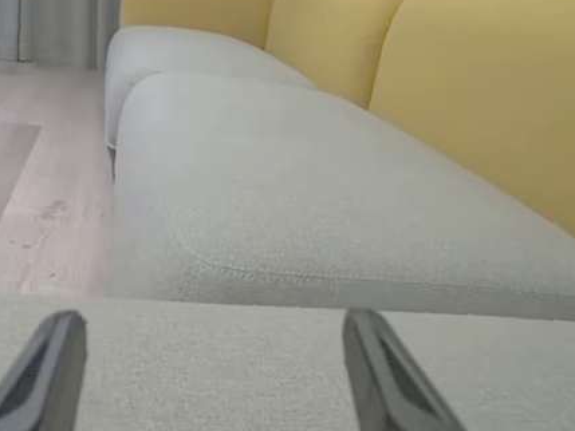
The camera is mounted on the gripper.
Prompt: Estimate the distance that separates the point at (414, 46) and the point at (180, 376). I need it in metres.
Response: That's roughly 1.30m.

Prompt: For this photo, is the point at (375, 133) or the point at (110, 315) closer to the camera?
Response: That would be the point at (110, 315).

Prompt: checking depth order, the point at (180, 376) or the point at (475, 47) nearer the camera?
Response: The point at (180, 376) is in front.

